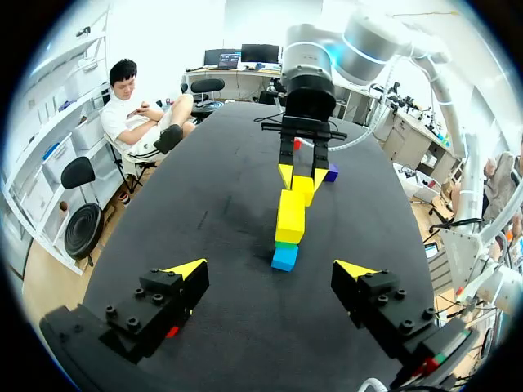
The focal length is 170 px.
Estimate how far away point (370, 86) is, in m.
1.76
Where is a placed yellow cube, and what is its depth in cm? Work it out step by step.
Pixel: (291, 210)
Endpoints: (278, 215), (304, 218)
Span in pixels = √((304 - 278)² + (218 - 215)²) = 26 px
Real span ≈ 3.1 cm
Distance from the camera = focal length × real span / span in pixels = 170 × 3.1 / 26 = 20.3 cm
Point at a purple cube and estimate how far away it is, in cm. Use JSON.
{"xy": [331, 177], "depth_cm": 37.7}
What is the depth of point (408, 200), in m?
0.38
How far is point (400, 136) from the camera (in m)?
1.46
